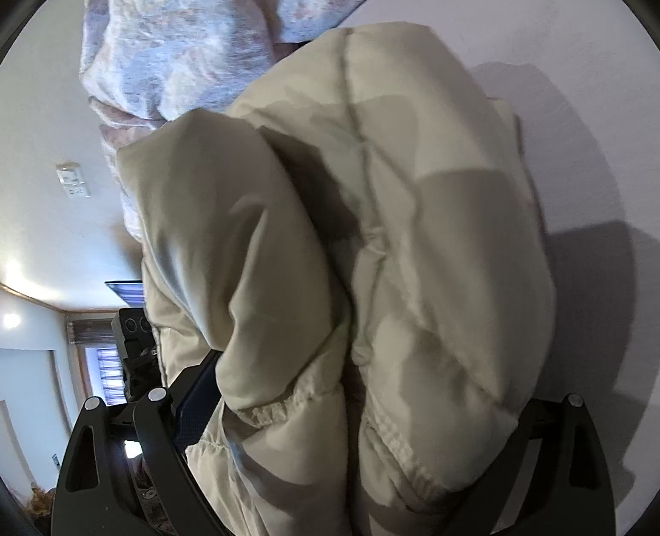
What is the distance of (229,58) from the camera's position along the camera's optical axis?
0.183 metres

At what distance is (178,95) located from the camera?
0.232 metres

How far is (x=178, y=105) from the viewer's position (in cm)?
24.6

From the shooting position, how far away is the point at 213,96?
0.764 ft

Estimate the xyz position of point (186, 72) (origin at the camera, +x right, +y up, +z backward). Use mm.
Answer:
(-157, 215, -198)

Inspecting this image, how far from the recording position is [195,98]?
233mm

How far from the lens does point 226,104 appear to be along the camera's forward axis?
0.252m

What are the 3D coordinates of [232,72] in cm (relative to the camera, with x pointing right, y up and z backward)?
(-10.1, 20.1, -20.3)

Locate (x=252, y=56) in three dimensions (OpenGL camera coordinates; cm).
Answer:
(-7.6, 20.8, -18.9)

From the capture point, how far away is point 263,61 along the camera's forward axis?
20.1 cm

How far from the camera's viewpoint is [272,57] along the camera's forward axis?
7.88 inches

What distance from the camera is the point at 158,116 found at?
29.5 cm
